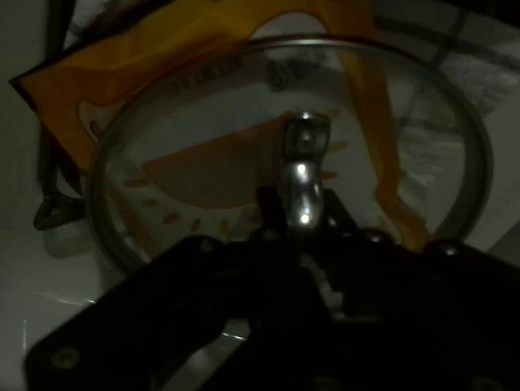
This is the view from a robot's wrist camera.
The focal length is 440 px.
[request] Now determine: the orange bag or the checked cloth, which is farther from the camera?
[reply] The checked cloth
[request] How far into the scene is the shiny metal lid handle, counting from the camera? A rough figure will do.
[reply] 0.16 m
[request] Quick question, how long is the shiny metal lid handle? A rough figure will do.
[reply] 0.05 m
